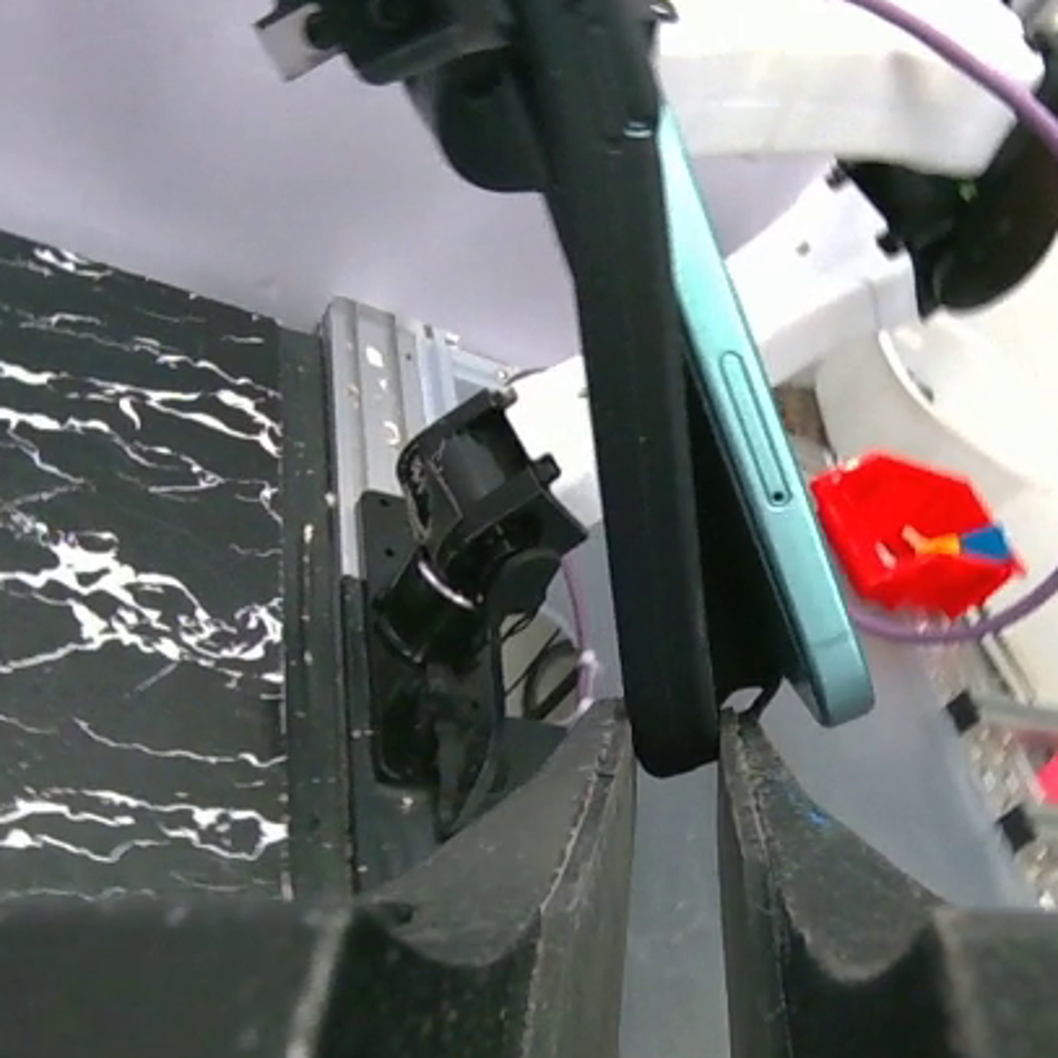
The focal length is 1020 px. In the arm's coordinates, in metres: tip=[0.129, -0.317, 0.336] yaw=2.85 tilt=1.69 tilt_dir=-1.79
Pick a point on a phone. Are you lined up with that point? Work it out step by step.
Phone: pixel (825, 666)
Going straight down, the gripper lands at: (670, 727)
Offset right in the image ≈ 0.009 m
Offset up in the image ≈ -0.002 m
Image right, in the arm's axes = (cos(yaw), sin(yaw)) = (cos(2.85), sin(2.85)) = (-0.958, 0.287)
Image up, in the arm's axes = (-sin(yaw), cos(yaw)) = (-0.287, -0.958)
Move = offset right × image right + offset up × image up = 0.009 × (-0.958, 0.287) + (-0.002) × (-0.287, -0.958) = (-0.008, 0.004) m
Goal = tip + move = (0.129, -0.317) + (-0.008, 0.004) = (0.121, -0.313) m
Length of the move = √((-0.008)² + 0.004²) = 0.009 m
Lined up (within 0.02 m)? 0.009 < 0.02, so yes
